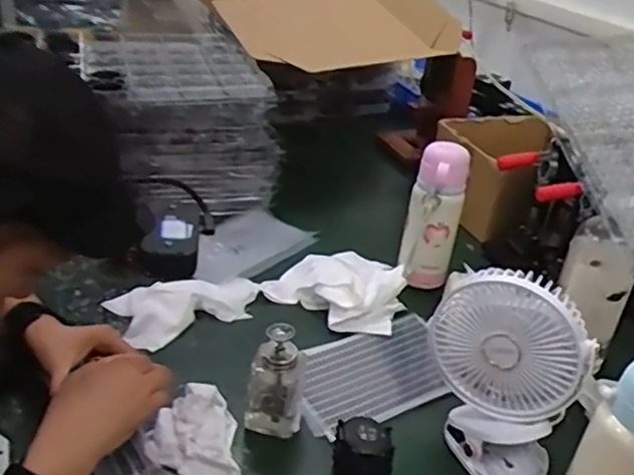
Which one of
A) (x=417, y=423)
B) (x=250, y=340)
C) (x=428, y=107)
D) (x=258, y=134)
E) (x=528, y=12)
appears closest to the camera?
(x=417, y=423)

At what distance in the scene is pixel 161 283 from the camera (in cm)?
86.8

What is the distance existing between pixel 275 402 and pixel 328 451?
7.5 centimetres

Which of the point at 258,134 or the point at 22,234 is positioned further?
the point at 258,134

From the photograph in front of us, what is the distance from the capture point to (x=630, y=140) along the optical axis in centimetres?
73.2

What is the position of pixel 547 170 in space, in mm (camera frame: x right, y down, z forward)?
(341, -99, 958)

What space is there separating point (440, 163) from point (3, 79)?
1.813ft

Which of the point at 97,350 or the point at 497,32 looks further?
the point at 497,32

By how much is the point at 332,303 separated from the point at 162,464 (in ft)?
1.08

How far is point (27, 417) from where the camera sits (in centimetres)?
67.4

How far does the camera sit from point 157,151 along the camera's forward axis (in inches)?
41.21

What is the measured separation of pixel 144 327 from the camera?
81.1cm

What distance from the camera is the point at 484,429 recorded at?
665mm

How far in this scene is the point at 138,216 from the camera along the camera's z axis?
0.55 meters

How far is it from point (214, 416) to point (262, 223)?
46.0 centimetres

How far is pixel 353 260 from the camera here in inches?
37.51

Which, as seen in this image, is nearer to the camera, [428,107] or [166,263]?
[166,263]

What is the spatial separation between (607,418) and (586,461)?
0.06 meters

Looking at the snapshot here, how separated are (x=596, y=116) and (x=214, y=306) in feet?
1.70

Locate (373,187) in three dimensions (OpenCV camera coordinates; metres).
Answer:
(0.117, -0.103, 1.337)

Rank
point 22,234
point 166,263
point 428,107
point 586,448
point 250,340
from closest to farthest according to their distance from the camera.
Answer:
point 22,234
point 166,263
point 586,448
point 250,340
point 428,107

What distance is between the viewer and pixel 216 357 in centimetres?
78.0

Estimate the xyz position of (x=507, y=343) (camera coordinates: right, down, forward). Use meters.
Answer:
(0.184, 0.103, 0.627)
